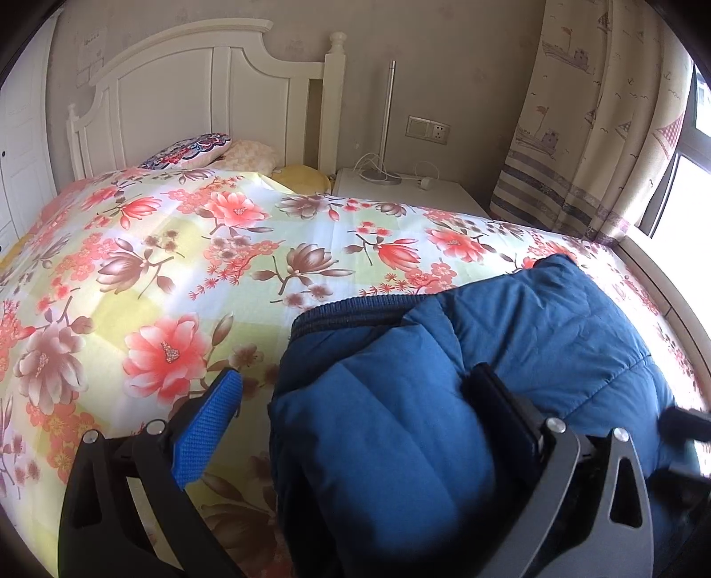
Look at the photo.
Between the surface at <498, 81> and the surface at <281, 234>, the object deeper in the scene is the surface at <498, 81>.
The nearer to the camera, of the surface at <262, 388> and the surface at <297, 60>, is the surface at <262, 388>.
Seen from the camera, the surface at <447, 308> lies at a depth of 13cm.
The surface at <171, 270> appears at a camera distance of 22cm.
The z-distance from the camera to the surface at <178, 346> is 18cm.
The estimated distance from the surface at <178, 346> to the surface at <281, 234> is 18cm.
